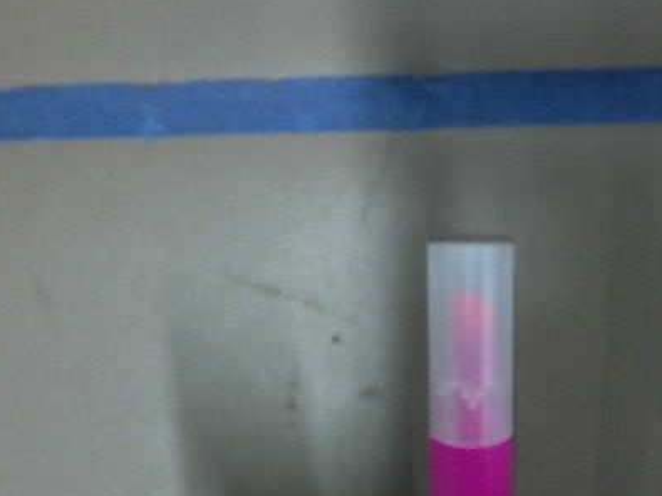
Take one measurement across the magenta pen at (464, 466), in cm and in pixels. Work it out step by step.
Actual size ≈ 1.5 cm
Opposite edges: (429, 466), (513, 466)
Size in the image = 513 − 429 = 84 px
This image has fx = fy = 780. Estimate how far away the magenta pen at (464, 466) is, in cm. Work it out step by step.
Distance from the camera = focal length × actual size / size in the image = 780 × 1.5 / 84 = 13.9 cm
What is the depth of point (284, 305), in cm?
14.7
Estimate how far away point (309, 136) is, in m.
0.144
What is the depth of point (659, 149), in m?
0.145
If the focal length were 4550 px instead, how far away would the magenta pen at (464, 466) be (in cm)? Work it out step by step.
Distance from the camera = focal length × actual size / size in the image = 4550 × 1.5 / 84 = 81.2 cm
